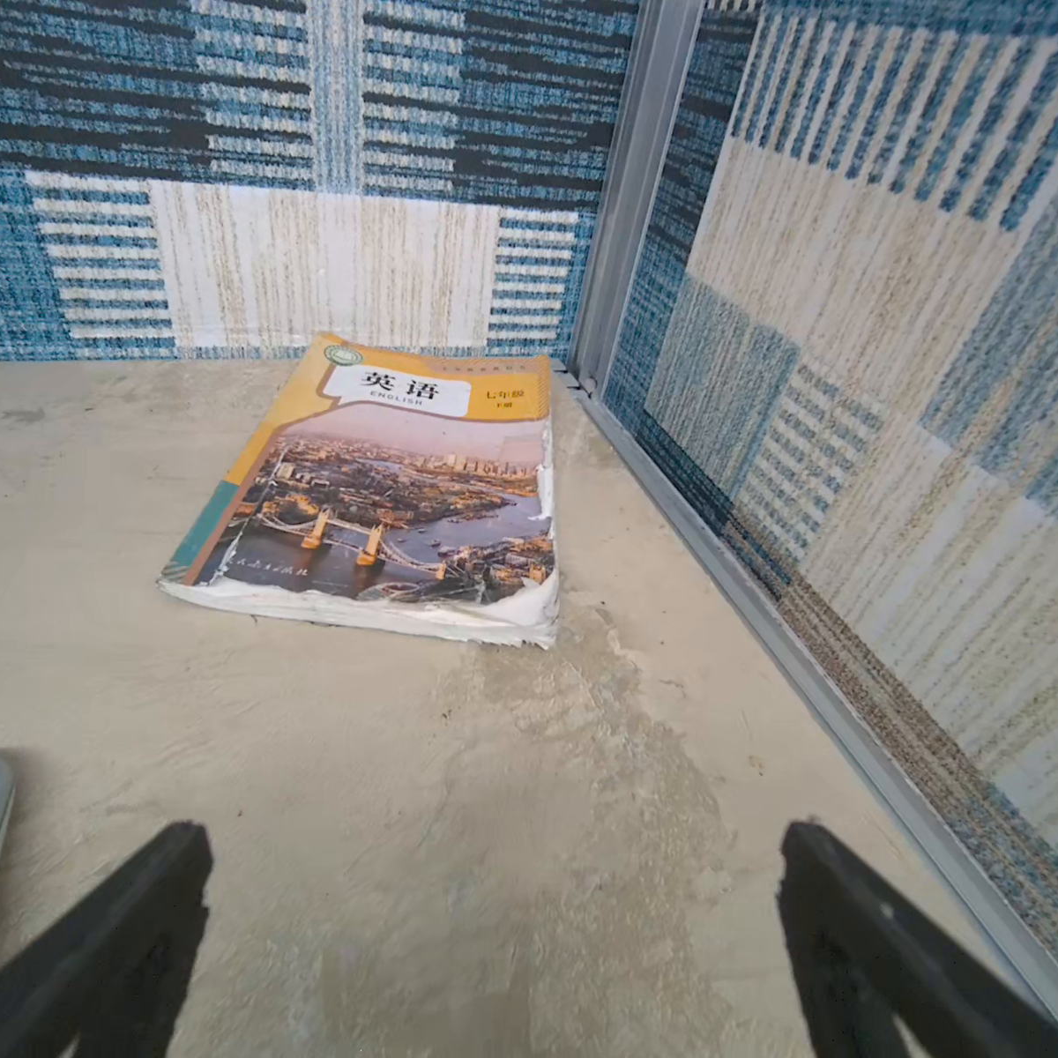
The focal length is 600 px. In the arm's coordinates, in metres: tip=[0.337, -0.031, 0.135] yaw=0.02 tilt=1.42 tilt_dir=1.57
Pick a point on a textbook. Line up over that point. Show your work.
Textbook: pixel (391, 495)
Spot straight below the gripper: below the image
Error right in the image ≈ -0.051 m
Error up in the image ≈ 0.234 m
Image right, in the arm's axes = (cos(yaw), sin(yaw)) = (cos(0.02), sin(0.02)) = (1.000, 0.020)
Image up, in the arm's axes = (-sin(yaw), cos(yaw)) = (-0.020, 1.000)
Move = error right × image right + error up × image up = -0.051 × (1.000, 0.020) + 0.234 × (-0.020, 1.000) = (-0.056, 0.233) m
New position = tip + move = (0.337, -0.031) + (-0.056, 0.233) = (0.281, 0.202) m
Length of the move = √((-0.056)² + 0.233²) = 0.240 m
Lined up already (within 0.02 m)? 0.240 ≥ 0.02, so no
